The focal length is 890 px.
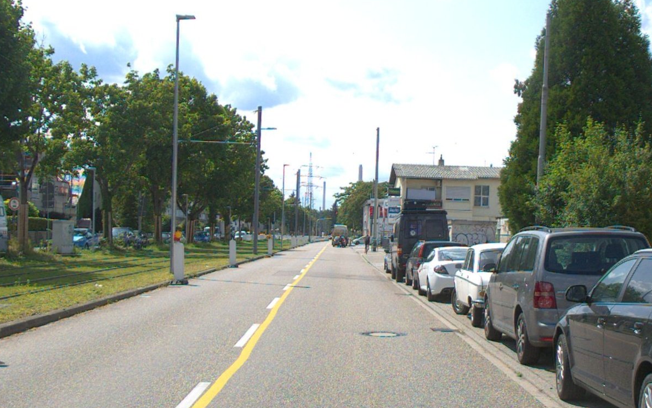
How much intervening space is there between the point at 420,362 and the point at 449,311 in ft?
26.4

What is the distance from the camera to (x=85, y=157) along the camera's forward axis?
54.9m

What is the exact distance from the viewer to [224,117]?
76.3m

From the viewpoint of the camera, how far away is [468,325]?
1582 cm

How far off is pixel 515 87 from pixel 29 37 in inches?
870

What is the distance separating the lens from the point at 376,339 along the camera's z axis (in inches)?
533

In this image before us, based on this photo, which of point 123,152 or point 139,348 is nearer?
point 139,348

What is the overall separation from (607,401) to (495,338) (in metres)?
5.14

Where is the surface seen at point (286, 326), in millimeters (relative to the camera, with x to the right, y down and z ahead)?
(-677, 2008, 15235)

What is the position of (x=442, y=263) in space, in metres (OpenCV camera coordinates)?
(2.85, 1.40, 21.59)

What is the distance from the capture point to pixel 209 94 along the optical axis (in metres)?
75.2

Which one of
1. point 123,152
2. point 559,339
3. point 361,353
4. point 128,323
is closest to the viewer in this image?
point 559,339

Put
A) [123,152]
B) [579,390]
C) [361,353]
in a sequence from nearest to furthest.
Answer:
[579,390] < [361,353] < [123,152]

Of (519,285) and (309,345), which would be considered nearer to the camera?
(519,285)

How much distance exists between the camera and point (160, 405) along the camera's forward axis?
27.1ft

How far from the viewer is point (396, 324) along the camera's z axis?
52.1 feet

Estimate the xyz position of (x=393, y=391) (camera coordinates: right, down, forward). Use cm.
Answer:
(69, 182, 894)

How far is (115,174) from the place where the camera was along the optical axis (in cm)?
5599

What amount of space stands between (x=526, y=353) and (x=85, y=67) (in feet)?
121

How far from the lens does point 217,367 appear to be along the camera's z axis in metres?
10.6

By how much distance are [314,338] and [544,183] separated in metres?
24.5

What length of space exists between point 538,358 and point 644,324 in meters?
4.25

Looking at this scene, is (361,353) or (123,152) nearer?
(361,353)
